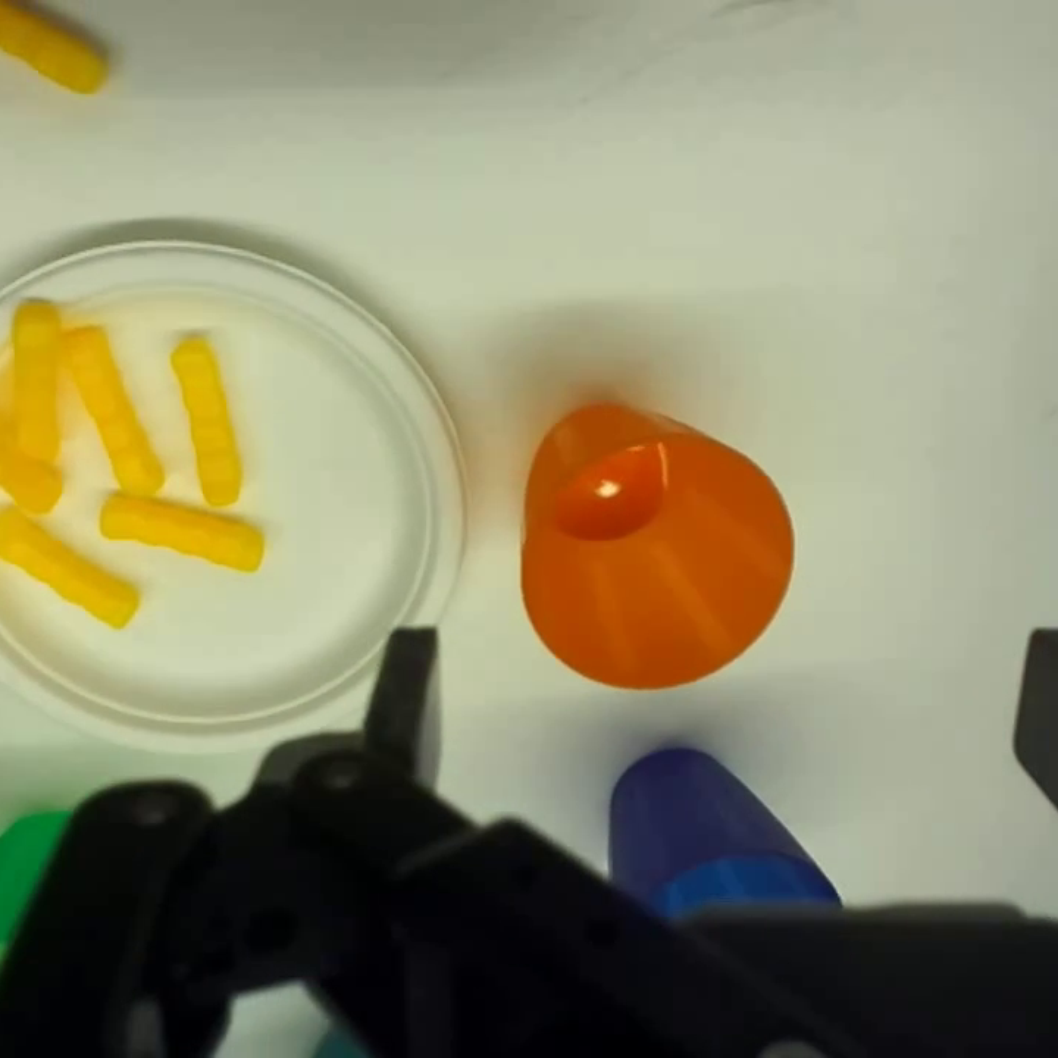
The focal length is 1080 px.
Question: Before the grasp: does the orange cup @ (x=686, y=589) fit within a 100 mm grip aperture?
Answer: Yep.

Question: what's the real distance the orange cup @ (x=686, y=589) to the white plate @ (x=334, y=559)
Roughly is fine. Reply in plain English.
Answer: Just about 129 mm.

Question: The white plate @ (x=334, y=559) is how far from the camera? Roughly is fine. Reply in plain English.
Answer: I'd estimate 376 mm.

